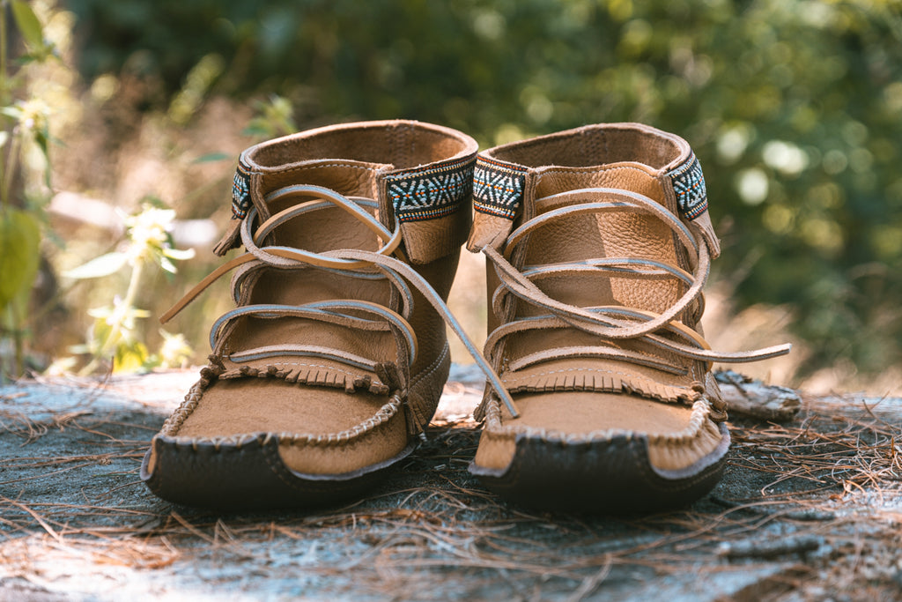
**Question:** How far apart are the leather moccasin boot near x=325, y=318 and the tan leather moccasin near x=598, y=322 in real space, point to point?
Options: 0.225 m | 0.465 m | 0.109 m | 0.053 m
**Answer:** 0.109 m

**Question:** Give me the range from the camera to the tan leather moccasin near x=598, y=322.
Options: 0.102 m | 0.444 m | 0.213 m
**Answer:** 0.444 m

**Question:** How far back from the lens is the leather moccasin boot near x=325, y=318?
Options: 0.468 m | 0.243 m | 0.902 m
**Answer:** 0.468 m

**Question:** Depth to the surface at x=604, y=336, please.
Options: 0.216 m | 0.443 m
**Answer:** 0.443 m

